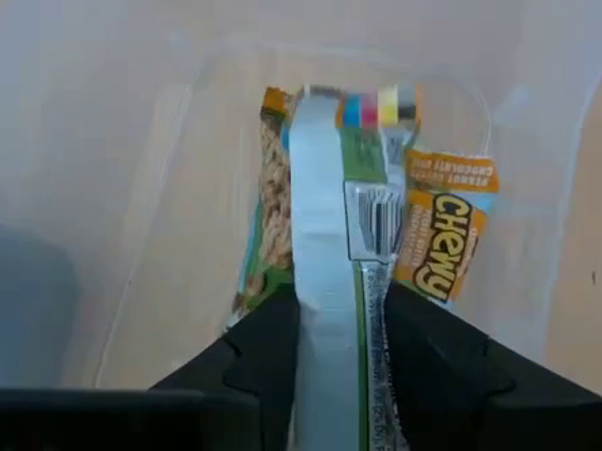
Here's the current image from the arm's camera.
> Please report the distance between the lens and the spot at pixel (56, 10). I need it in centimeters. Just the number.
19.7
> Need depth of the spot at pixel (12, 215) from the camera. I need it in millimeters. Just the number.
179
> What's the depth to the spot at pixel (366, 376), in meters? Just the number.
0.091
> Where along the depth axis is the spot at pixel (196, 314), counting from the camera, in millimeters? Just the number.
164
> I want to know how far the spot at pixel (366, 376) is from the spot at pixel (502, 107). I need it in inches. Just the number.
4.9
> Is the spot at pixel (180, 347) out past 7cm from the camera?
yes
